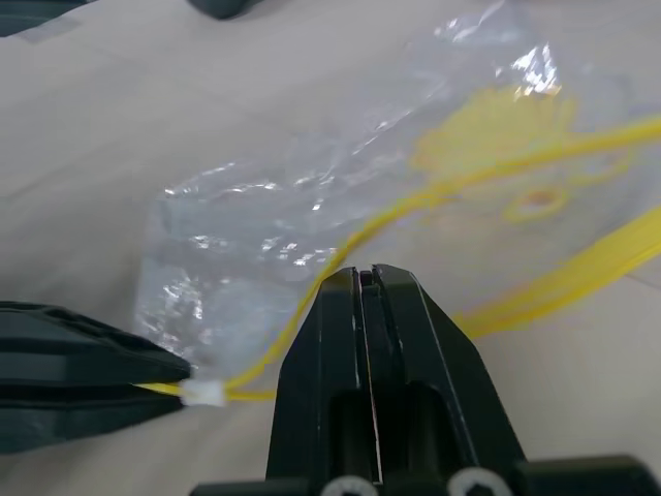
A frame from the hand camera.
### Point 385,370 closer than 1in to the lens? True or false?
False

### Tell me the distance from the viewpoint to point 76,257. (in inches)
7.6in

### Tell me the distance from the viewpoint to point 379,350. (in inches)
2.7in

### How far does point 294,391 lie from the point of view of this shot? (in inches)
2.4in

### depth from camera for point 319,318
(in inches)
2.8in

